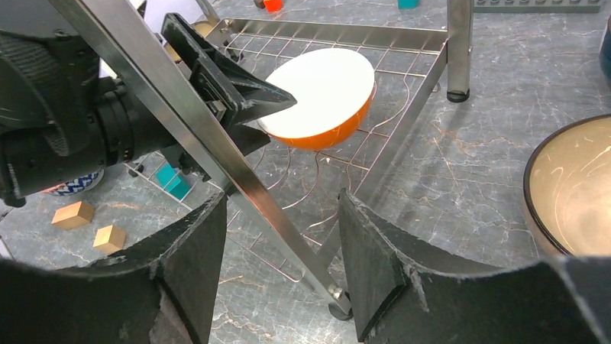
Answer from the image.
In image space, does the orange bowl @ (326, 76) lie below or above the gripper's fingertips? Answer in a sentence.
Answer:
In the photo, the orange bowl @ (326, 76) is above the gripper's fingertips.
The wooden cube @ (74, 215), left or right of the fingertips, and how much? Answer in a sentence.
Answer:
In the left-right direction, the wooden cube @ (74, 215) is displaced from the claw by 30.1 cm to the left.
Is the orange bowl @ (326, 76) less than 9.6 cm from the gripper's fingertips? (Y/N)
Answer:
N.
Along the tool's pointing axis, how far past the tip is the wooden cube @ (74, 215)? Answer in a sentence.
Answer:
Measured along the approach axis, the fingertips are short of the wooden cube @ (74, 215) by 15.4 cm.
